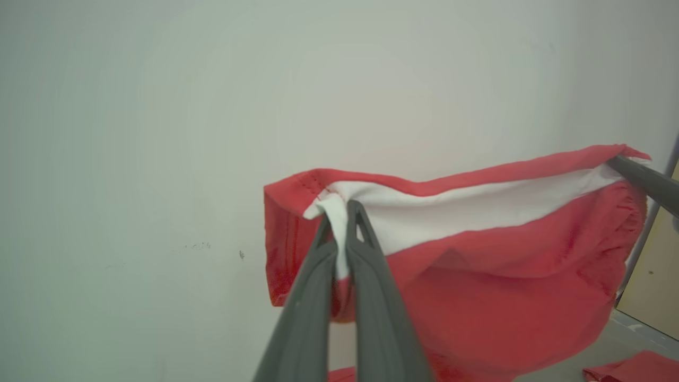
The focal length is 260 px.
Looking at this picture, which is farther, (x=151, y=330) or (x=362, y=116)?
(x=362, y=116)

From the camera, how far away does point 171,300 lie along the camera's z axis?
241 millimetres

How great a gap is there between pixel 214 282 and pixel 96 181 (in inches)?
5.22

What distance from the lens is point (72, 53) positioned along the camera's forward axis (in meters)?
0.17

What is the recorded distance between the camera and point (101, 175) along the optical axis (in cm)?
19.6

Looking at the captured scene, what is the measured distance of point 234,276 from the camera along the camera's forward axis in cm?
26.4

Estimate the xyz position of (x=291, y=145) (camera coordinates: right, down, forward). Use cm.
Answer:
(-5.2, -6.1, 27.5)

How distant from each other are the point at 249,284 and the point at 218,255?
0.156 feet

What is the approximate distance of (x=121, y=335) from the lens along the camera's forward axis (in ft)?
0.74

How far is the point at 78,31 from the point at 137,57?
3.9cm

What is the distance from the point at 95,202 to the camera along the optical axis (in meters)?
0.20

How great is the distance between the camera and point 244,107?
235 mm

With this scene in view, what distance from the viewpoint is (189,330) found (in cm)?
25.5

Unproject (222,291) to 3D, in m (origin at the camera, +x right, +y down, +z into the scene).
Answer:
(-0.121, 0.092, 0.262)

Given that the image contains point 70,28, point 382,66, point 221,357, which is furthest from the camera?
point 382,66

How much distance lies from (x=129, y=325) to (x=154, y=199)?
0.402 feet

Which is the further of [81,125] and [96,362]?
[96,362]

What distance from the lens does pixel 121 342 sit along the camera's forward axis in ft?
0.75

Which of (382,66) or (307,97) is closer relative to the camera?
(307,97)

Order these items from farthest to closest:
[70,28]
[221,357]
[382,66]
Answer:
[382,66]
[221,357]
[70,28]

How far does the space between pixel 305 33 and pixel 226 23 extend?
8.6cm

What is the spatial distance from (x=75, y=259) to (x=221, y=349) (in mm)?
163

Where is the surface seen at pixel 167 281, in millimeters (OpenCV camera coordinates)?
(-161, 75, 236)
